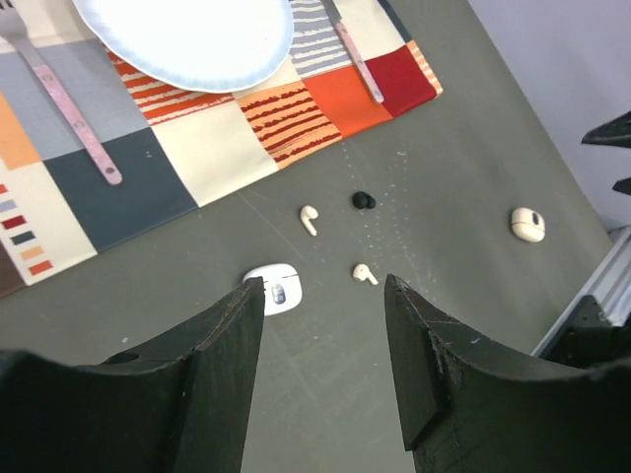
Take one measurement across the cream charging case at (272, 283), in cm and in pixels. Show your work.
Real size ≈ 4.4 cm
Edges: (266, 266), (283, 311)
Size in pixels = √((283 - 266)² + (311 - 266)²) = 48 px
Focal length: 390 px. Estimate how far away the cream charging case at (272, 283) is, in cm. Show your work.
Distance from the camera = focal length × real size / size in pixels = 390 × 4.4 / 48 = 35.8 cm
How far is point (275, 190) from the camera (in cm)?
40.0
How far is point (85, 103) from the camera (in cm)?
33.7
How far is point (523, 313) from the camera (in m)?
0.515
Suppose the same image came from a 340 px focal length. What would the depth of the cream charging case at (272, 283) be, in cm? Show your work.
Distance from the camera = focal length × real size / size in pixels = 340 × 4.4 / 48 = 31.2 cm
